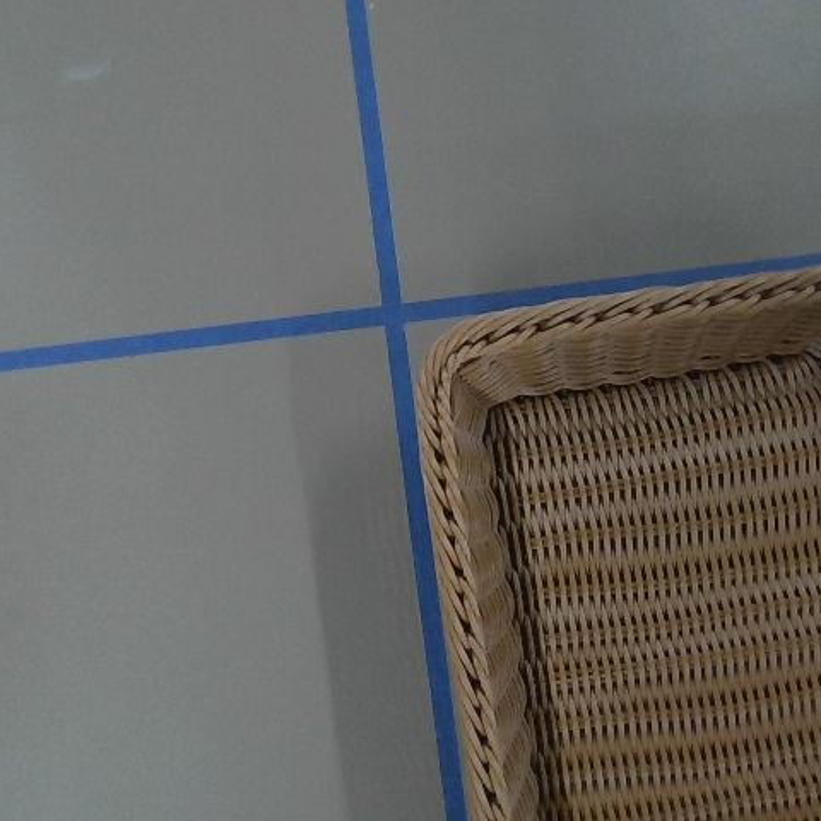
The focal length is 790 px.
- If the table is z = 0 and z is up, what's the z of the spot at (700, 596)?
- Approximately 23 mm
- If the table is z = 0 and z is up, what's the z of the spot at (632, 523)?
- Approximately 21 mm
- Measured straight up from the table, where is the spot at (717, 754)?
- Approximately 25 mm
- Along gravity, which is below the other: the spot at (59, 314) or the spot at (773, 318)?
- The spot at (59, 314)
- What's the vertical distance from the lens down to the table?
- Approximately 415 mm
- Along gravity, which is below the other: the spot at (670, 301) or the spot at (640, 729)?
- The spot at (640, 729)
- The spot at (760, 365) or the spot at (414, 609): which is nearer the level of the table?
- The spot at (414, 609)
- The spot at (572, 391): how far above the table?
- Approximately 24 mm
